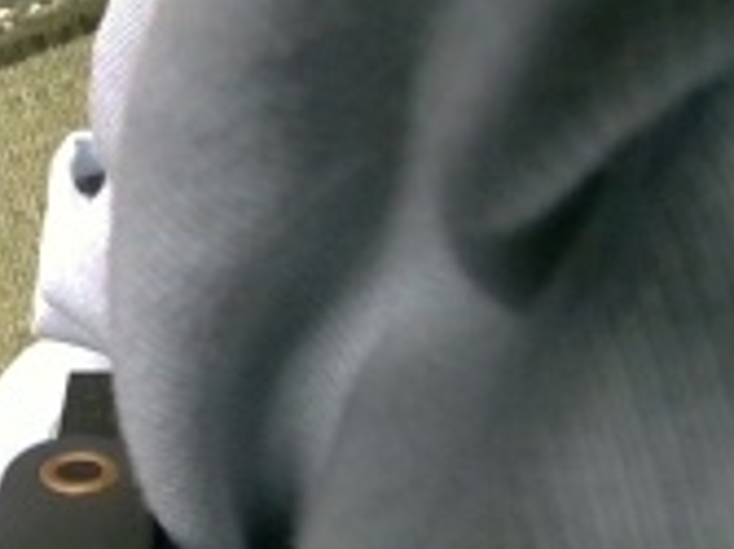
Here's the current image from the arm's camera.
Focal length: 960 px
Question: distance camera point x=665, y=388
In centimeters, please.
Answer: Point x=665, y=388 sits about 6.9 centimeters away.

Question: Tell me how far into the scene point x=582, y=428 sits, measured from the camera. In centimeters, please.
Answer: The camera is 6.8 centimeters from point x=582, y=428.

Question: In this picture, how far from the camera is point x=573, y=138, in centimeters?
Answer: It's about 6.9 centimeters away.

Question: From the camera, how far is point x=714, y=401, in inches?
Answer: 2.7 inches or so.

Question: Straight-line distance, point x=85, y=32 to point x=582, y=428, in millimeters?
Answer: Close to 417 millimeters.

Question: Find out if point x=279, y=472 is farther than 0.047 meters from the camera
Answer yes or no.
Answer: Yes.

